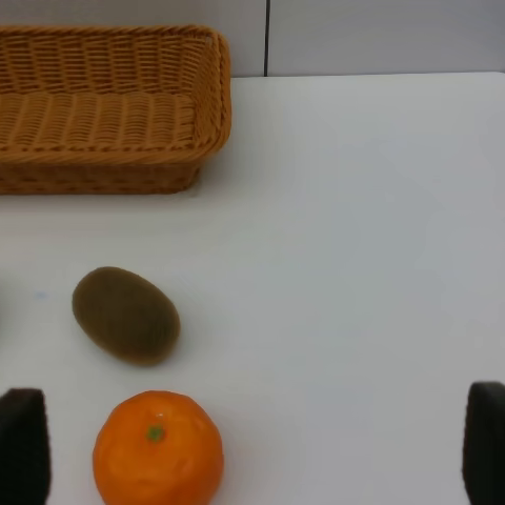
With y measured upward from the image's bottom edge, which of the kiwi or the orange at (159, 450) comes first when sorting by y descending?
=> the kiwi
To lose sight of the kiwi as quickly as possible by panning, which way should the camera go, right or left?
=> right
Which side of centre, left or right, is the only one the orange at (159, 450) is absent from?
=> right
